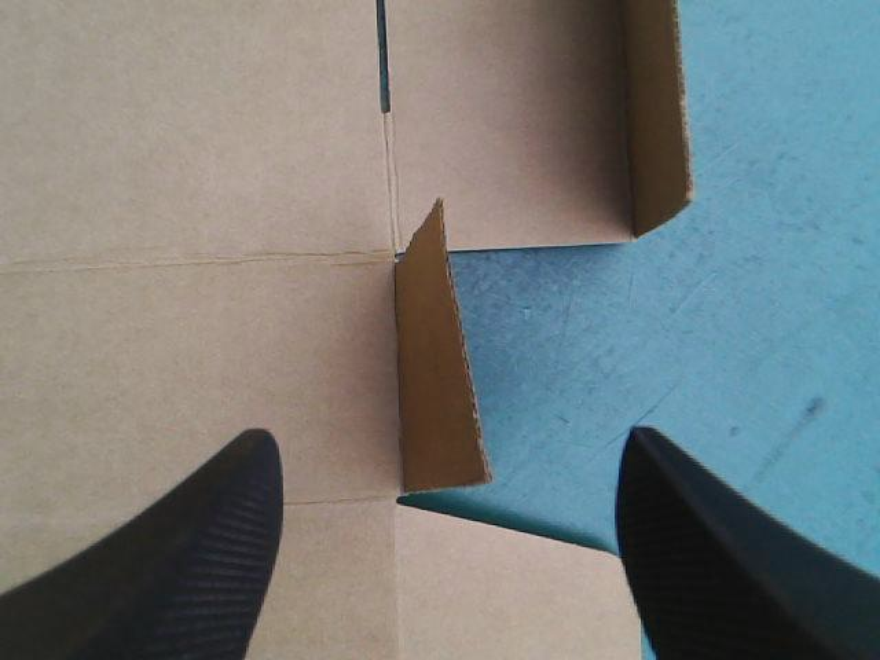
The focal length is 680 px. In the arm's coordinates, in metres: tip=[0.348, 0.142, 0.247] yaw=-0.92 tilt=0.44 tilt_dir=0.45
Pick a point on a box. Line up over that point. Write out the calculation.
Box: pixel (212, 191)
Spot straight below the gripper: (406, 404)
Gap right in the image ≈ -0.081 m
Gap up in the image ≈ 0.084 m
Image right, in the arm's axes = (cos(yaw), sin(yaw)) = (cos(-0.92), sin(-0.92)) = (0.606, -0.796)
Image up, in the arm's axes = (-sin(yaw), cos(yaw)) = (0.796, 0.606)
Move = gap right × image right + gap up × image up = -0.081 × (0.606, -0.796) + 0.084 × (0.796, 0.606) = (0.018, 0.115) m
Target = tip + move = (0.348, 0.142) + (0.018, 0.115) = (0.366, 0.257) m
Distance to move = √(0.018² + 0.115²) = 0.116 m
Lined up before moving (within 0.02 m)? 0.116 ≥ 0.02, so no
